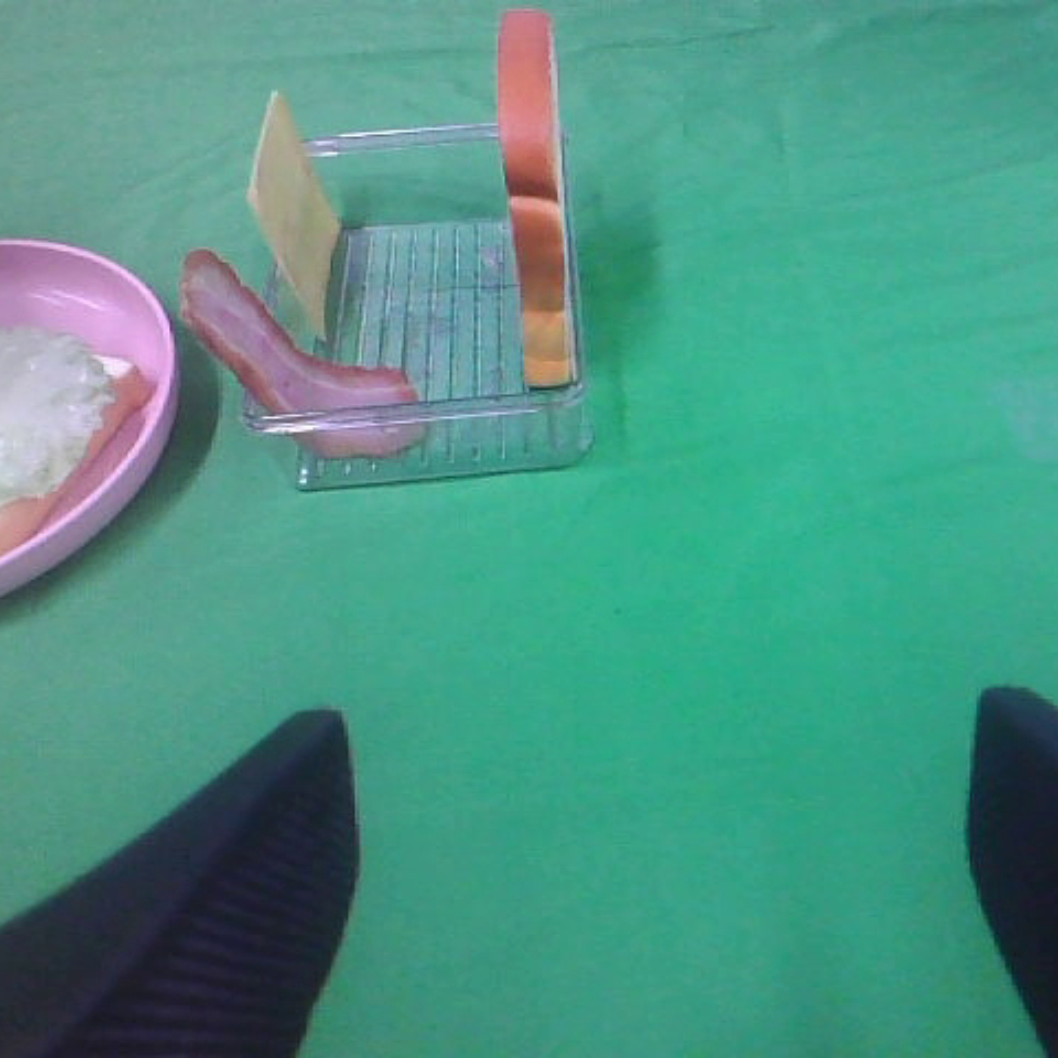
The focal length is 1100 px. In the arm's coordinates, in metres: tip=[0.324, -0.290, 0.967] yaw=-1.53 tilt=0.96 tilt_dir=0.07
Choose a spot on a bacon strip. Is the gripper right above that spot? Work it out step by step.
Bacon strip: pixel (223, 314)
Going straight down, the gripper lands: below the image
Error right in the image ≈ -0.160 m
Error up in the image ≈ 0.248 m
Image right, in the arm's axes = (cos(yaw), sin(yaw)) = (cos(-1.53), sin(-1.53)) = (0.041, -0.999)
Image up, in the arm's axes = (-sin(yaw), cos(yaw)) = (0.999, 0.041)
Move = error right · image right + error up · image up = -0.160 · (0.041, -0.999) + 0.248 · (0.999, 0.041) = (0.241, 0.170) m
Goal = tip + move = (0.324, -0.290) + (0.241, 0.170) = (0.565, -0.120) m
Length of the move = √(0.241² + 0.170²) = 0.295 m
Lined up (within 0.02 m)? 0.295 ≥ 0.02, so no
